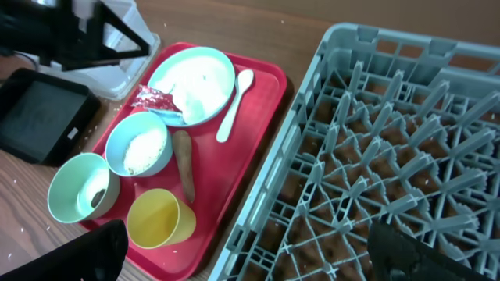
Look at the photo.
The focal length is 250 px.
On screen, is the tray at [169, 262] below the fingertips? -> Yes
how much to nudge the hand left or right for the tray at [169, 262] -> Left: 12.1 centimetres
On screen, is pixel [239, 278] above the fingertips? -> No
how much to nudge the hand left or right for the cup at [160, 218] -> Left: 13.5 centimetres
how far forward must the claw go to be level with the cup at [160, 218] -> 23.1 centimetres
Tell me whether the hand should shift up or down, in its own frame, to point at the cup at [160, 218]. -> Down
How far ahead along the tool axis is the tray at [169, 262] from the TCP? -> 19.9 centimetres
